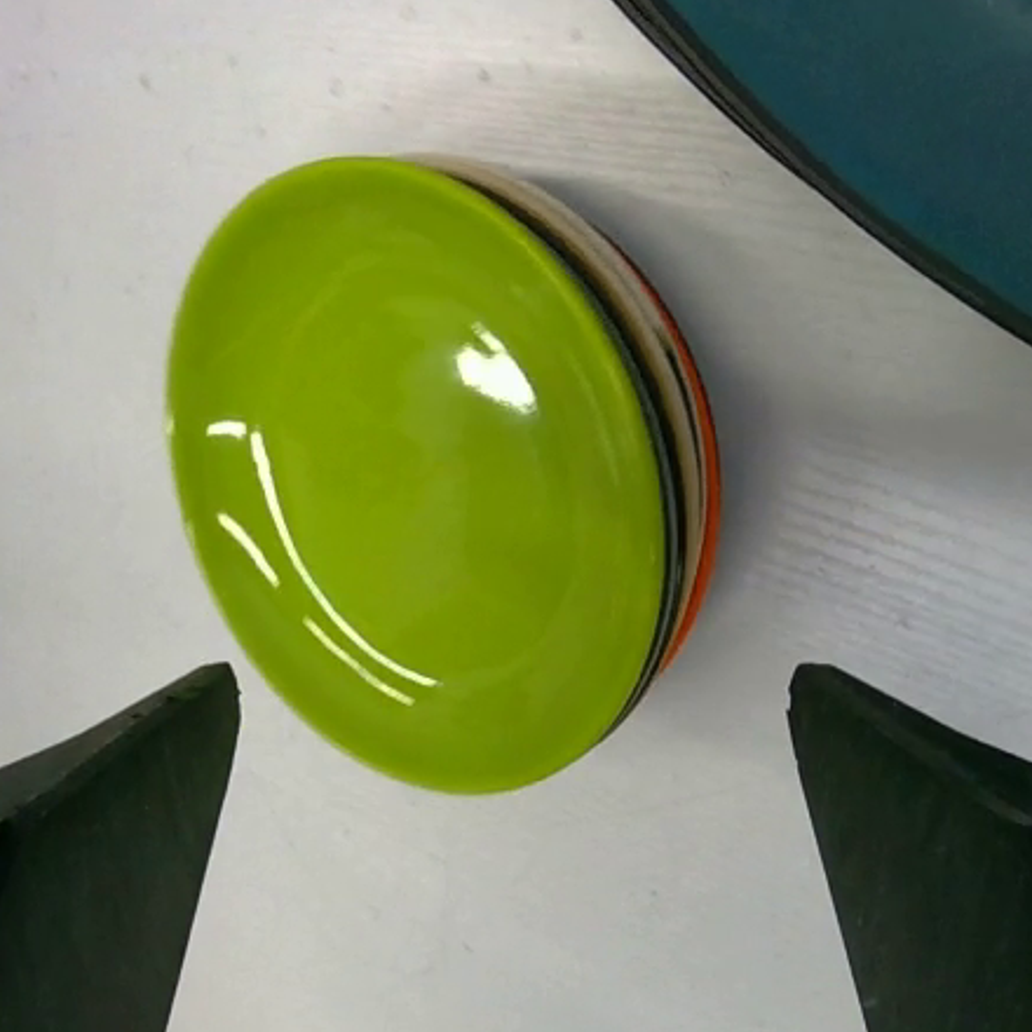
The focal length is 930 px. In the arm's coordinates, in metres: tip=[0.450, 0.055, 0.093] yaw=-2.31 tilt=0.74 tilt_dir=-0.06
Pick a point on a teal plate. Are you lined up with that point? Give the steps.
Teal plate: at (979, 139)
Spot straight below the gripper: (630, 594)
Offset right in the image: about 0.054 m
Offset up in the image: about 0.087 m
Image right, in the arm's axes = (cos(yaw), sin(yaw)) = (cos(-2.31), sin(-2.31)) = (-0.674, -0.739)
Image up, in the arm's axes = (-sin(yaw), cos(yaw)) = (0.739, -0.674)
Move = offset right * image right + offset up * image up = 0.054 * (-0.674, -0.739) + 0.087 * (0.739, -0.674) = (0.028, -0.099) m
Goal = tip + move = (0.450, 0.055) + (0.028, -0.099) = (0.478, -0.044) m
Length of the move = sqrt(0.028^2 + (-0.099)^2) = 0.103 m
Lined up (within 0.02 m)? 0.103 >= 0.02, so no
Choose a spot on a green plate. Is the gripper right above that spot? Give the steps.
Green plate: at (418, 467)
Spot straight below the gripper: (630, 594)
Offset right in the image: about -0.057 m
Offset up in the image: about 0.020 m
Image right, in the arm's axes = (cos(yaw), sin(yaw)) = (cos(-2.31), sin(-2.31)) = (-0.674, -0.739)
Image up, in the arm's axes = (-sin(yaw), cos(yaw)) = (0.739, -0.674)
Move = offset right * image right + offset up * image up = -0.057 * (-0.674, -0.739) + 0.020 * (0.739, -0.674) = (0.053, 0.029) m
Goal = tip + move = (0.450, 0.055) + (0.053, 0.029) = (0.503, 0.084) m
Length of the move = sqrt(0.053^2 + 0.029^2) = 0.060 m
Lined up (within 0.02 m)? 0.060 >= 0.02, so no
